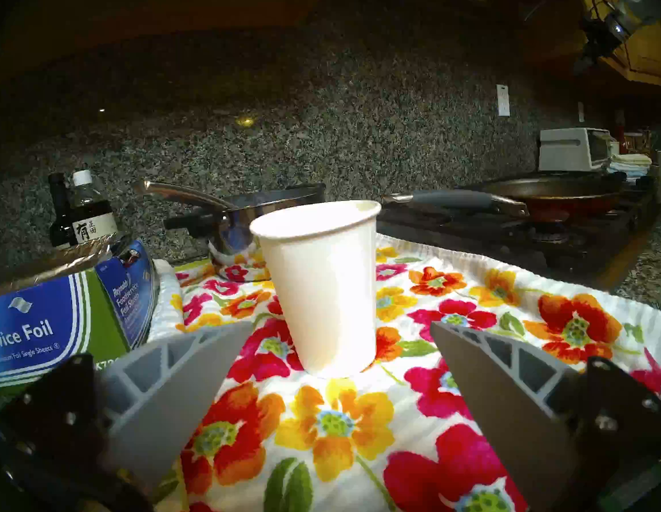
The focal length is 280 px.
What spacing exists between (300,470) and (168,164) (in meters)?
0.571

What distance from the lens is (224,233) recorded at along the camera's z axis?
14.12 inches

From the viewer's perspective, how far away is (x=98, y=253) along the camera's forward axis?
0.920ft

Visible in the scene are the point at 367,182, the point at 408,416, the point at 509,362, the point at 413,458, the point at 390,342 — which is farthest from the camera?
the point at 367,182

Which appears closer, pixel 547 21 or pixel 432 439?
pixel 432 439

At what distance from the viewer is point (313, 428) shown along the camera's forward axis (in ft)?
0.486

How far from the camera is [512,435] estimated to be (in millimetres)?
62

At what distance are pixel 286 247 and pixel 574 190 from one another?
51.5 centimetres

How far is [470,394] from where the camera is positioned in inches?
3.26

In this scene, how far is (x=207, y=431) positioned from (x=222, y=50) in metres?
0.647

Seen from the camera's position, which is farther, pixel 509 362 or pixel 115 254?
pixel 115 254

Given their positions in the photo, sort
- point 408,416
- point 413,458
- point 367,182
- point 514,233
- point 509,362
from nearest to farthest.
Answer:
point 509,362 → point 413,458 → point 408,416 → point 514,233 → point 367,182

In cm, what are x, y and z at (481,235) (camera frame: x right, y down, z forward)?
(20.7, -2.8, 36.3)

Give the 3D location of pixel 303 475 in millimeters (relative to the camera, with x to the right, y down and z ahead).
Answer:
(-13, 104, 121)

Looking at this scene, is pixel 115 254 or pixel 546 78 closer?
pixel 115 254

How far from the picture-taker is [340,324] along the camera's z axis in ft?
0.546

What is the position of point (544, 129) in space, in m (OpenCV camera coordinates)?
(0.929, -0.550, 1.040)

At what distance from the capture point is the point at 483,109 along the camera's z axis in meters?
0.851

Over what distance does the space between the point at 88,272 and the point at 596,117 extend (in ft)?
7.454

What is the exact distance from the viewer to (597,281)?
0.233 metres

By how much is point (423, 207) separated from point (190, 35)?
0.570 m

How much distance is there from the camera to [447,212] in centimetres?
49.0

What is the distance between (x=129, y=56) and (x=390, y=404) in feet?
2.254
